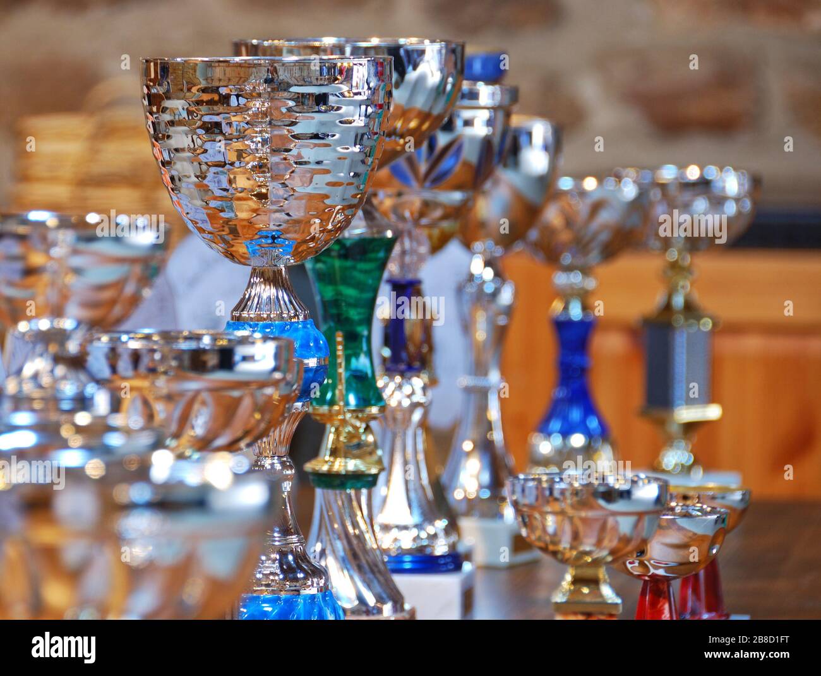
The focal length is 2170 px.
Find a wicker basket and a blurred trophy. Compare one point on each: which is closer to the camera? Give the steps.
Wicker basket: pixel (93, 160), depth ≈ 303.4 cm
Blurred trophy: pixel (353, 320), depth ≈ 138.9 cm
Depths: 138.9 < 303.4
Closer to the camera: blurred trophy
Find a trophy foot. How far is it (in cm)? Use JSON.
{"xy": [424, 563], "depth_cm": 152.9}
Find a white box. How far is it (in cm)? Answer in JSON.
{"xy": [438, 592], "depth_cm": 150.4}
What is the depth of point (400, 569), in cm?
152.2
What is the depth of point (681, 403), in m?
2.006
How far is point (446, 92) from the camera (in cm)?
139.7
